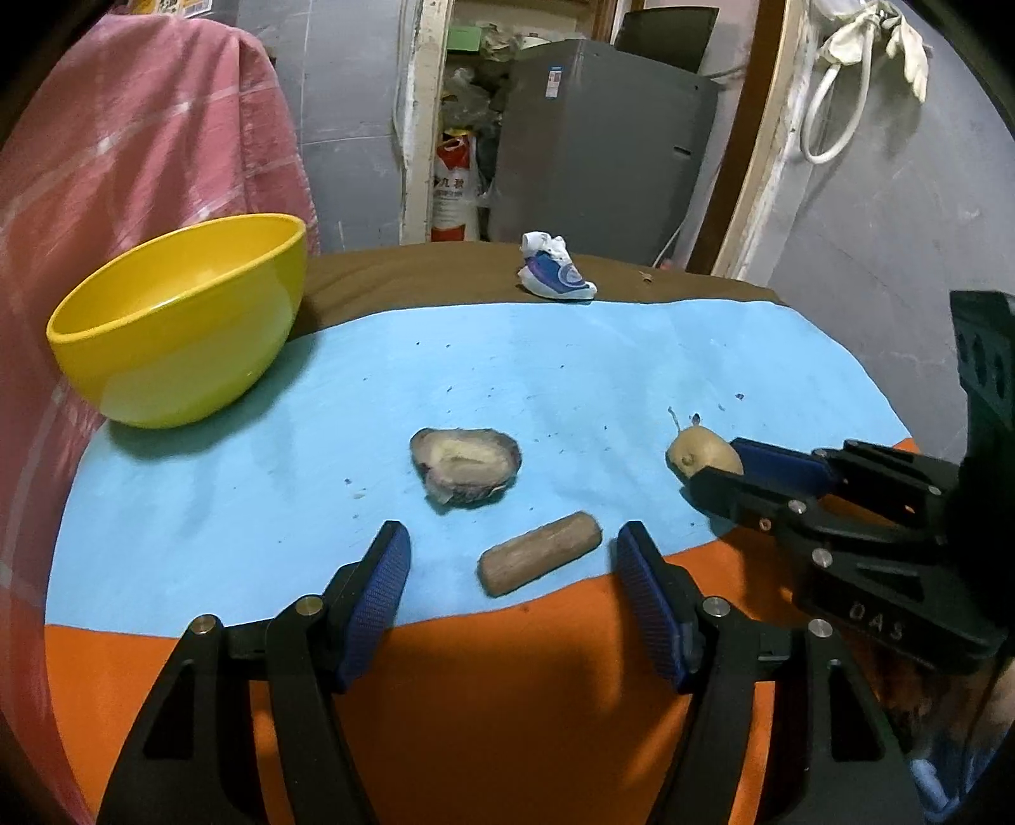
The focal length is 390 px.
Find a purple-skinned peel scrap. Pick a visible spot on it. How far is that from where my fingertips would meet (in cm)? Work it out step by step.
Where the fingertips would meet: pixel (508, 528), depth ≈ 13.1 cm
Purple-skinned peel scrap: pixel (464, 466), depth ≈ 12.6 cm
Forward = object depth − fingertip depth = 12.6 − 13.1 = -0.5 cm
Right of the fingertips ≈ -1.4 cm
Down from the fingertips ≈ -2.2 cm
Total distance = √(forward² + right² + down²) = √((-0.5)² + (-1.4)² + (-2.2)²) = 2.7 cm
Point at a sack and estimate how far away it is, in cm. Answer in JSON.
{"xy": [454, 190], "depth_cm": 126.2}
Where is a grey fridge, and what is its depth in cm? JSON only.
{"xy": [603, 158], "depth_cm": 83.9}
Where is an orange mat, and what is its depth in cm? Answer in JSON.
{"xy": [507, 698], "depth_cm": 8.4}
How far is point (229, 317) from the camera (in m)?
0.105
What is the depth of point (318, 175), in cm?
43.9
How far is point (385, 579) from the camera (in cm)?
9.0
